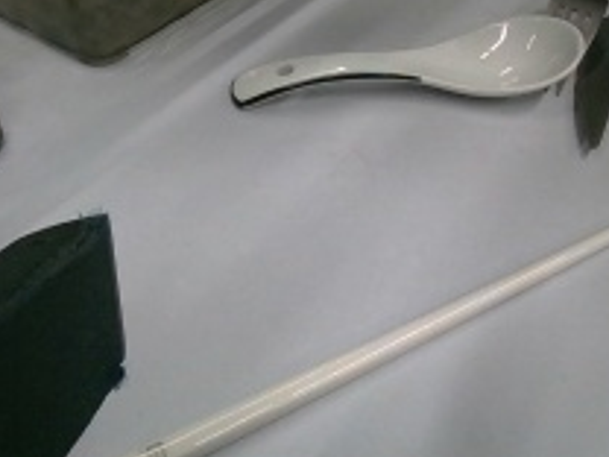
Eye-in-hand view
What depth would a depth sensor at the camera report for the smooth white chopstick @ (382, 350)?
1: 33.1cm
2: 17.2cm
2

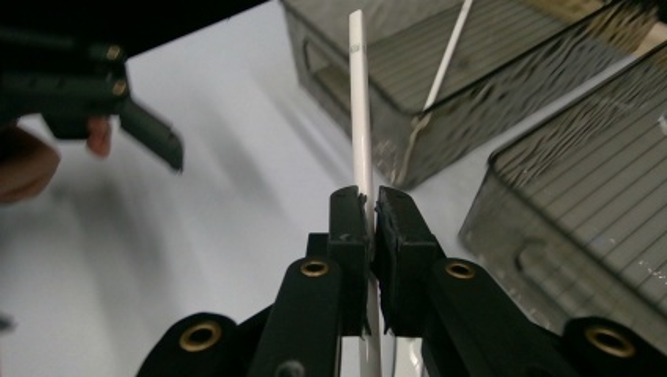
What depth would a depth sensor at the camera report for the spot at pixel (304, 99)?
1: 55.0cm
2: 29.7cm
2

